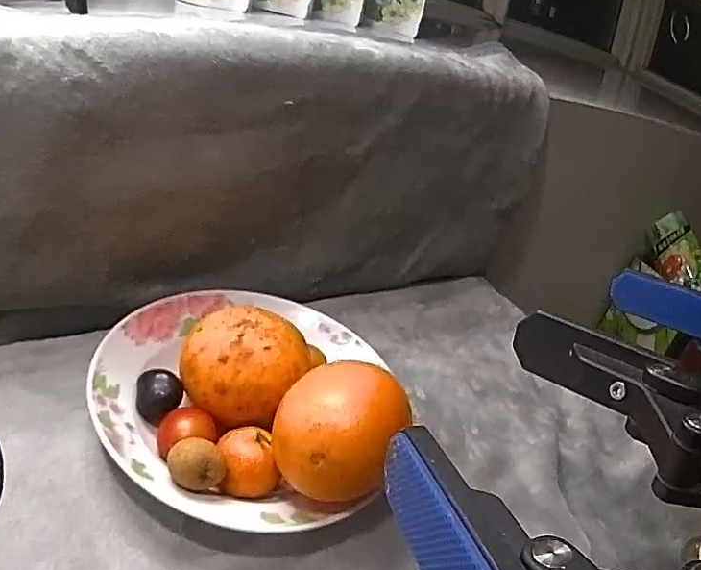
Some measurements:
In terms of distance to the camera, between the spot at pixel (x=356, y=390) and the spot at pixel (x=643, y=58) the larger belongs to the spot at pixel (x=643, y=58).
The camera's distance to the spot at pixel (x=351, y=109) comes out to 383 millimetres.
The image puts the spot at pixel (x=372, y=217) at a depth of 446 millimetres.
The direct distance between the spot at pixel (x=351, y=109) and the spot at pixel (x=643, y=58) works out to 1861 millimetres.
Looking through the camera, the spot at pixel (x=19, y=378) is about 303 millimetres away.
